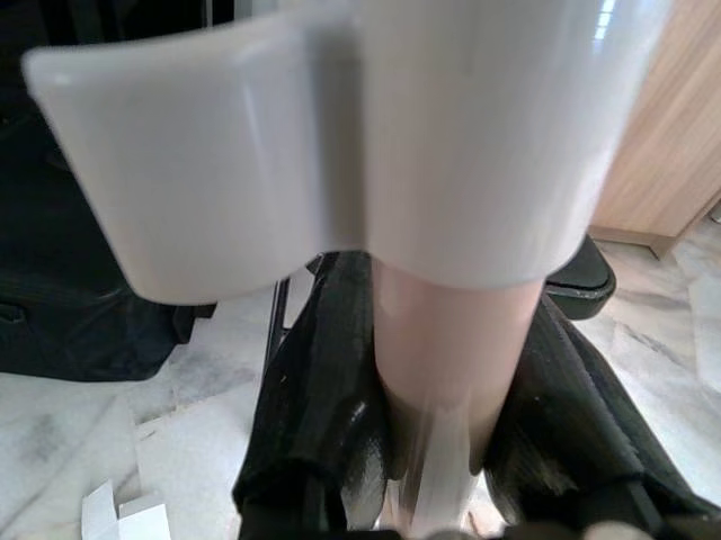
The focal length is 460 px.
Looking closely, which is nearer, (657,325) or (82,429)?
(82,429)

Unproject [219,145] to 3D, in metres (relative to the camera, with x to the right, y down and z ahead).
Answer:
(-0.017, -0.014, 0.053)

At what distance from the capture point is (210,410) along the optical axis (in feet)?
2.386

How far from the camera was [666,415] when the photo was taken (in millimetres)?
911

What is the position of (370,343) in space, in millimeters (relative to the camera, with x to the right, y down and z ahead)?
(1, 11, 62)

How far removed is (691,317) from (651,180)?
0.400 meters

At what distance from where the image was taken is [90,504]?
0.608 m

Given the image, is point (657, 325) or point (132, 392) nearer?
point (132, 392)

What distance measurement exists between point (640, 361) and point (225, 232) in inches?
45.45

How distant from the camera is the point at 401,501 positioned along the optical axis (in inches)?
2.90

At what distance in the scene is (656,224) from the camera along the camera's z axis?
103.5 centimetres

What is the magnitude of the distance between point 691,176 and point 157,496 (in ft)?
3.734

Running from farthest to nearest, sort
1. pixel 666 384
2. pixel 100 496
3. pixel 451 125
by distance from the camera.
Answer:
pixel 666 384
pixel 100 496
pixel 451 125

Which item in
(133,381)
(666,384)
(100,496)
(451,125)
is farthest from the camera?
(666,384)

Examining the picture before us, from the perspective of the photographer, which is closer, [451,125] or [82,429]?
[451,125]

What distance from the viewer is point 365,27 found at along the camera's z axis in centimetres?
5.0

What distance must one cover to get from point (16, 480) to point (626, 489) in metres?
0.791

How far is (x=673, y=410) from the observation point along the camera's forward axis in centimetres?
92.5

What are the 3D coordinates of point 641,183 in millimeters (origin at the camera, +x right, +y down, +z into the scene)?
(596, -176, 980)

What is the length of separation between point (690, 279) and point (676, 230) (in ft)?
0.621

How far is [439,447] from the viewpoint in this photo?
62 millimetres

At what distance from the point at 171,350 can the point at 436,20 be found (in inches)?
31.89

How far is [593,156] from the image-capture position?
2.15 inches
